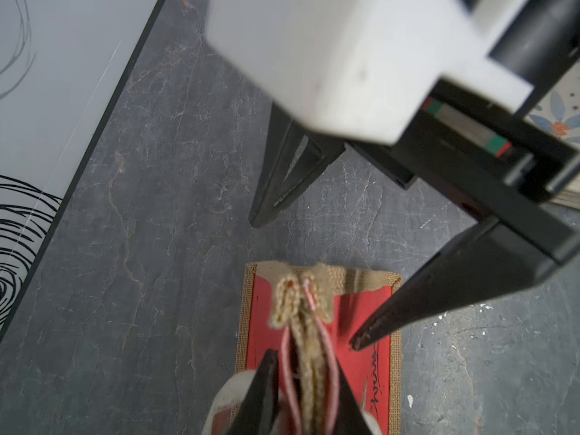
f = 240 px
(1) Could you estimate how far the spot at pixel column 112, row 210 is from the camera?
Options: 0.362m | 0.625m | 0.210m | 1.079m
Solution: 0.362m
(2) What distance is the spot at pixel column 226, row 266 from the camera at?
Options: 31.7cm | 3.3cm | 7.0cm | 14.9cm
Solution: 31.7cm
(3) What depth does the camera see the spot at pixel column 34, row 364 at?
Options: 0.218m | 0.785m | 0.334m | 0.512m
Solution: 0.334m
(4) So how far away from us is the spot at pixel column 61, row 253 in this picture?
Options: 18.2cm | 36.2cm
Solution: 36.2cm
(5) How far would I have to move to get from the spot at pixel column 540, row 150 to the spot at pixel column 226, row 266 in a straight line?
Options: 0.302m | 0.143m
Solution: 0.302m
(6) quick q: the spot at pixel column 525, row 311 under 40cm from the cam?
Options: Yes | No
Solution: Yes
